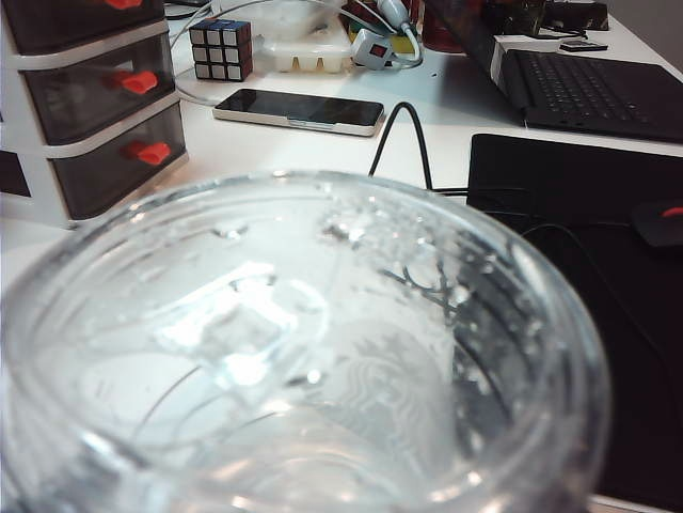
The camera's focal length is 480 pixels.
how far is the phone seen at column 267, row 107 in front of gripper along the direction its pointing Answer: 0.433 m
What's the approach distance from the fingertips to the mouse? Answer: 0.224 m
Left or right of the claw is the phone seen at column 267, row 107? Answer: left
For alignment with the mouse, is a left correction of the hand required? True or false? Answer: false
